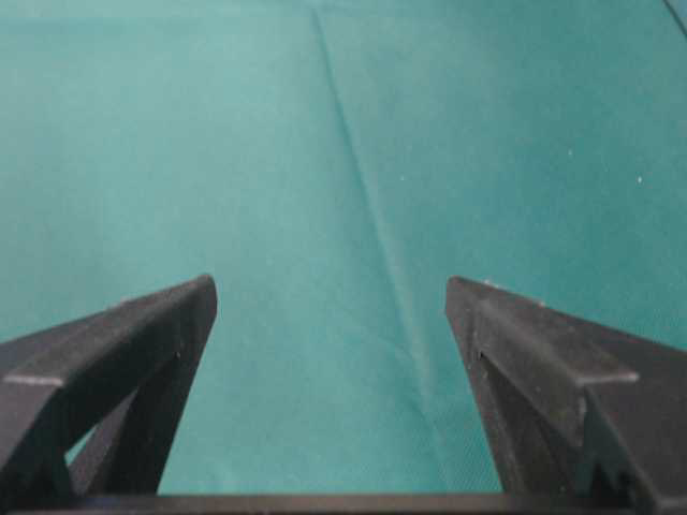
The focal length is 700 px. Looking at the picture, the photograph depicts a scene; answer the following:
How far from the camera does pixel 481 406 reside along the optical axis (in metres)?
0.133

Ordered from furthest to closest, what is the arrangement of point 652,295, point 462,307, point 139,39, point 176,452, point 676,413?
point 139,39 → point 652,295 → point 176,452 → point 462,307 → point 676,413

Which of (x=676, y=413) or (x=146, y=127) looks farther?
(x=146, y=127)

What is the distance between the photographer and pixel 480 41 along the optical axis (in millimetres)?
390

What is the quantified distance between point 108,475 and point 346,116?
26.3cm

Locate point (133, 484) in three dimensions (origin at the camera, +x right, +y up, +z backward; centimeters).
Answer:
(-3.4, -3.6, -11.6)

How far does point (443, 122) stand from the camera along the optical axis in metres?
0.354

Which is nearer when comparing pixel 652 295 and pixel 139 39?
pixel 652 295

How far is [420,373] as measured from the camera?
0.279 metres

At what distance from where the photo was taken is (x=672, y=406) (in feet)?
0.264

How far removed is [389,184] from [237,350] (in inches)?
4.30

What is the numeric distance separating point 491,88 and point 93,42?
8.31 inches

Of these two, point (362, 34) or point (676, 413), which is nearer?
point (676, 413)

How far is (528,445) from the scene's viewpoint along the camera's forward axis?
120 mm

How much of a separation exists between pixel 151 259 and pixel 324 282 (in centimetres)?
7.5

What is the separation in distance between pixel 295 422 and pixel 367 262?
7.9cm

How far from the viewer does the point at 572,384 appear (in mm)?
89

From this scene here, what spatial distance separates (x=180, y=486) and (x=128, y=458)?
140 mm

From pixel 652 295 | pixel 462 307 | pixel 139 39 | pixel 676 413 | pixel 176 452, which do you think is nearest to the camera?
pixel 676 413

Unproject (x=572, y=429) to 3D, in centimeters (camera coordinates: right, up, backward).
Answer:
(3.0, -2.1, -9.0)

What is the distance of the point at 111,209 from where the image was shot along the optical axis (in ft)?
1.018

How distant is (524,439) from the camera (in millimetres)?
121

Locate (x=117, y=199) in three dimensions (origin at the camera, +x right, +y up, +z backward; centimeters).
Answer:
(-10.0, 3.1, -31.4)
